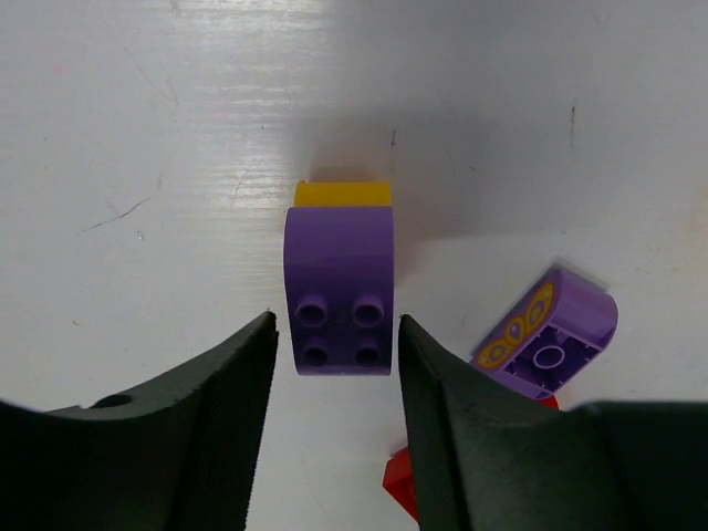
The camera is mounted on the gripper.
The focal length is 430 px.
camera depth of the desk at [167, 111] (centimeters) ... 15.5
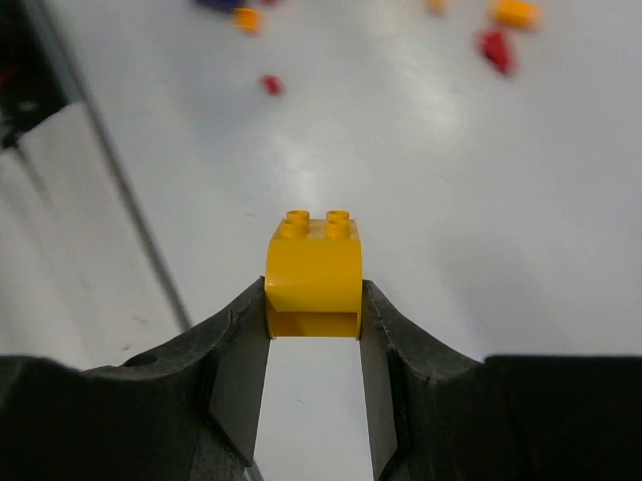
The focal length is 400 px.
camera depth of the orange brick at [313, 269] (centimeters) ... 12.9
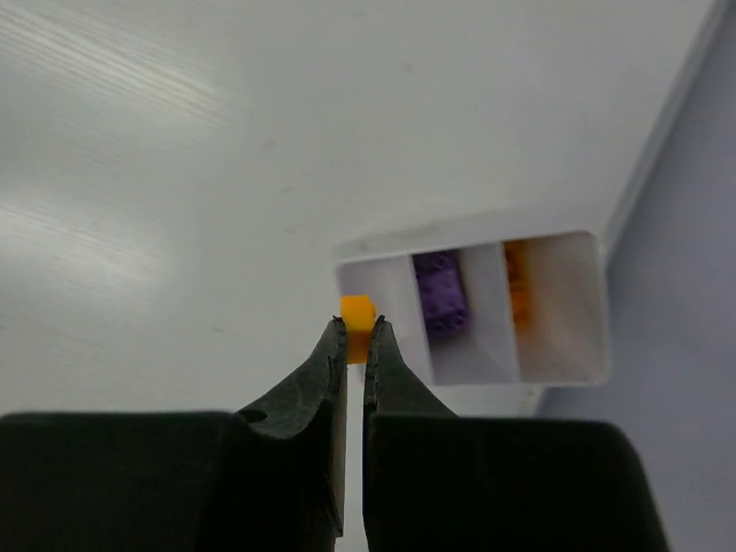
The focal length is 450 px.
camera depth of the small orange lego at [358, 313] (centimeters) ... 14.2
